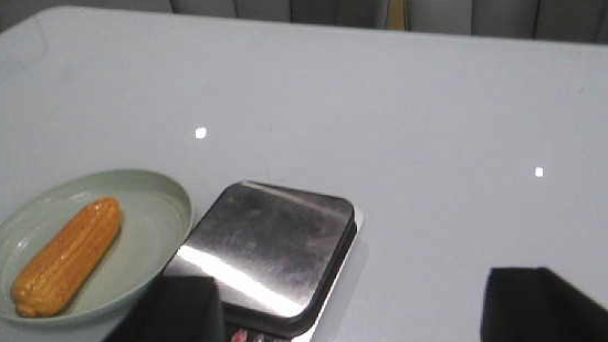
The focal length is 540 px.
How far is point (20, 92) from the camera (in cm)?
82.4
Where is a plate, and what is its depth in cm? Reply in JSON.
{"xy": [157, 208], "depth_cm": 57.2}
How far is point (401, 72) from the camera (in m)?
0.787
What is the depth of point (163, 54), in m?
0.894
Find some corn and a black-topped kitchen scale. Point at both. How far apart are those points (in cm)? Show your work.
Corn: at (51, 278), depth ≈ 46.0 cm
Black-topped kitchen scale: at (272, 245), depth ≈ 47.4 cm
Gap across the image ≈ 18.5 cm
Depth gap = 47.4 − 46.0 = 1.4 cm
Straight-line distance = √(gap across the image² + depth gap²) = √(18.5² + 1.4²) = 18.6 cm
